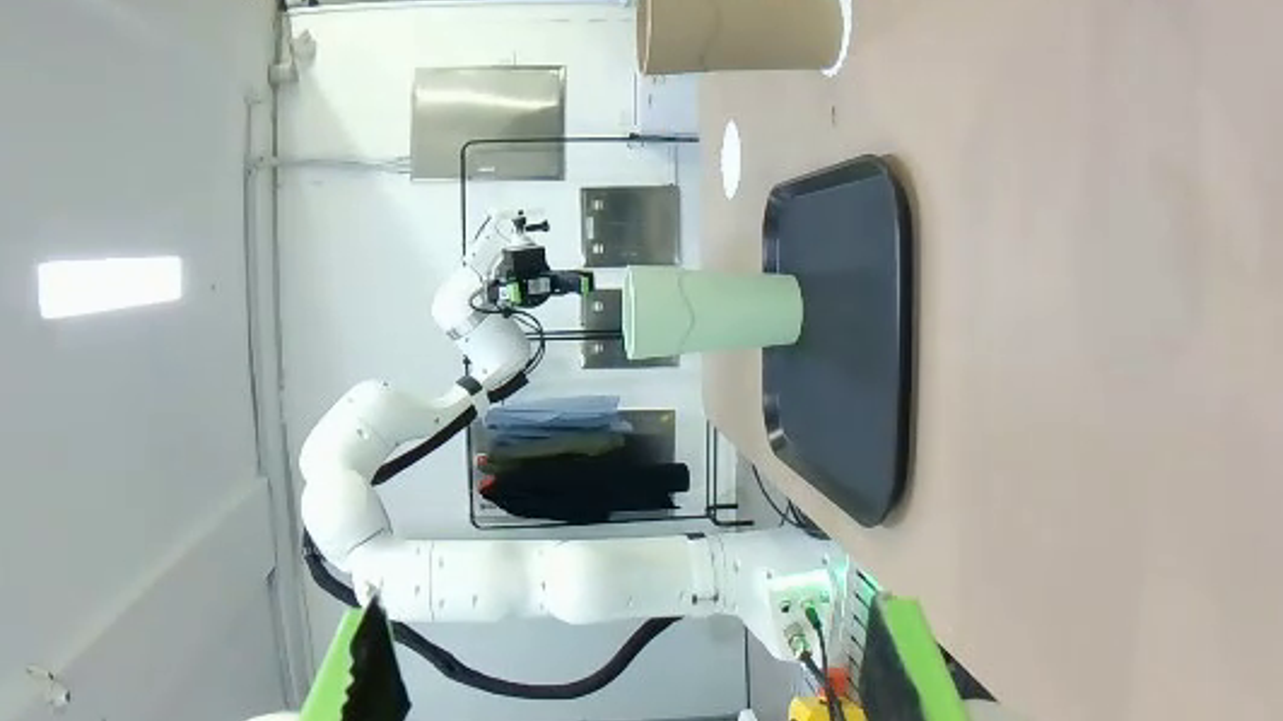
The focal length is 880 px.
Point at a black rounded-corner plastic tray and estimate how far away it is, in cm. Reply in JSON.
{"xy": [835, 223], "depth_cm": 67.2}
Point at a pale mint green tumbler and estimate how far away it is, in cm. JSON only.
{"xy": [681, 312], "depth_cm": 76.3}
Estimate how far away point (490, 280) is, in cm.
121.3
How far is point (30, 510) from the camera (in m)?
2.017
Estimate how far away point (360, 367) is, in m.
4.360
